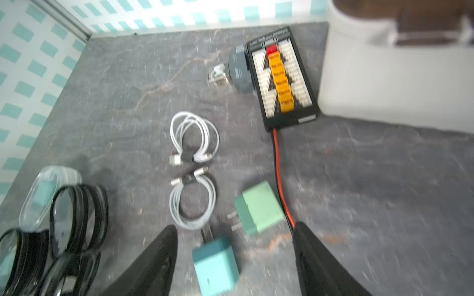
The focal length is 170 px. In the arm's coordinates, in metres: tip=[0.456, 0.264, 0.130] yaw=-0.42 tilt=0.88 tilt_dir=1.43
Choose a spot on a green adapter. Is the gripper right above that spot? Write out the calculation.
Green adapter: at (257, 206)
Spot straight below the gripper: (260, 226)
Error right in the picture: about -0.001 m
Error up in the picture: about 0.019 m
Picture right, in the arm's axes = (cos(yaw), sin(yaw)) = (cos(-0.42), sin(-0.42)) = (0.913, -0.408)
Picture up, in the arm's axes = (-sin(yaw), cos(yaw)) = (0.408, 0.913)
Move = error right * picture right + error up * picture up = -0.001 * (0.913, -0.408) + 0.019 * (0.408, 0.913) = (0.007, 0.018) m
New position = tip + move = (0.456, 0.264) + (0.007, 0.018) = (0.463, 0.282) m
Length of the move = sqrt(0.007^2 + 0.018^2) = 0.019 m
Lined up (within 0.02 m)? 0.019 < 0.02, so yes
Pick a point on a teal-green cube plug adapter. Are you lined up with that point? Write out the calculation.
Teal-green cube plug adapter: at (216, 268)
Spot straight below the gripper: (260, 226)
Error right in the picture: about -0.048 m
Error up in the picture: about -0.039 m
Picture right, in the arm's axes = (cos(yaw), sin(yaw)) = (cos(-0.42), sin(-0.42)) = (0.913, -0.408)
Picture up, in the arm's axes = (-sin(yaw), cos(yaw)) = (0.408, 0.913)
Move = error right * picture right + error up * picture up = -0.048 * (0.913, -0.408) + (-0.039) * (0.408, 0.913) = (-0.060, -0.016) m
New position = tip + move = (0.456, 0.264) + (-0.060, -0.016) = (0.396, 0.248) m
Length of the move = sqrt((-0.060)^2 + (-0.016)^2) = 0.062 m
Lined up (within 0.02 m)? 0.062 >= 0.02, so no
